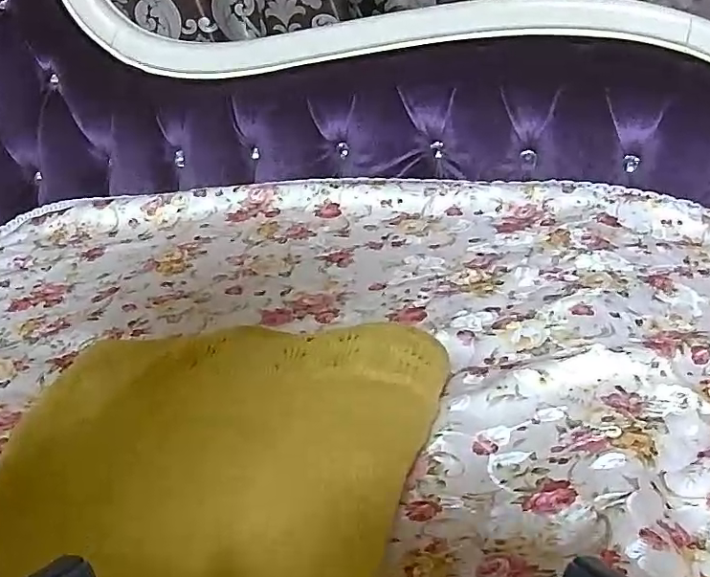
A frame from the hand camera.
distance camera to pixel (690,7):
61.5 cm
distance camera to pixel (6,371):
46.7 cm
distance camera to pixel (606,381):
38.5 cm
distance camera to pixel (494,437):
34.3 cm
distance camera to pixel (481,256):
56.1 cm
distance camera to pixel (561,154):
65.6 cm
